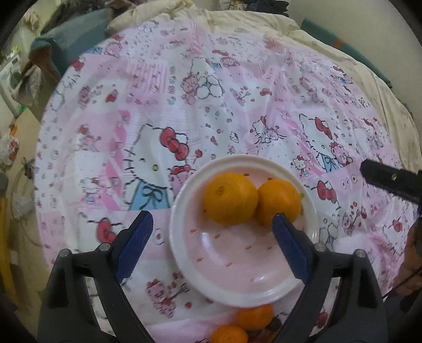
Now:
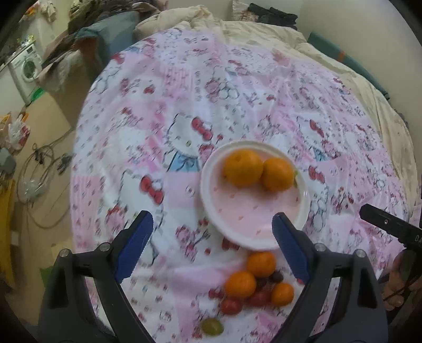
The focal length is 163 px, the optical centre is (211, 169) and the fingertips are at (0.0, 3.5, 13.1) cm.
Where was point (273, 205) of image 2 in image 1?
[272, 242]
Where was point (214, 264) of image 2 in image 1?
[197, 317]
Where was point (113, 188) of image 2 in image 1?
[72, 232]
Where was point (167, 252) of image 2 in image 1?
[139, 309]
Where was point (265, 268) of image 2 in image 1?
[260, 322]
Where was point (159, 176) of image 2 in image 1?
[119, 218]
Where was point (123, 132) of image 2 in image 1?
[77, 159]
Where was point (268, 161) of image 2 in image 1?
[265, 187]
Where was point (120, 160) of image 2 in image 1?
[75, 198]
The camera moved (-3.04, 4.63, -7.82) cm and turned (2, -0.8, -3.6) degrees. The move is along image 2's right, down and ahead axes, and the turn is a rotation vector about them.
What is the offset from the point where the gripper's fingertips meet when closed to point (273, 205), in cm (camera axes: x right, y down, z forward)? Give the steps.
Match in image 1: (272, 242)
Lens distortion: too large to triangulate
Depth by eye ≈ 26.8 cm
Right of the camera ≈ 10.8 cm
Down from the camera ≈ 6.4 cm
Offset = (right, down, depth) − fingertips = (10.8, 6.4, 26.8) − (0.0, 3.5, 13.1) = (10.8, 2.9, 13.7) cm
Between the fingers? no
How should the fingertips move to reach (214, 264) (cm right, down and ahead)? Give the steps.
Match in image 1: (197, 317)
Lens distortion: too large to triangulate
Depth by eye ≈ 20.6 cm
Right of the camera ≈ 0.4 cm
Down from the camera ≈ 13.6 cm
Offset = (right, down, depth) − fingertips = (0.4, 13.6, 20.6) − (0.0, 3.5, 13.1) = (0.4, 10.1, 7.5) cm
Between the fingers? no
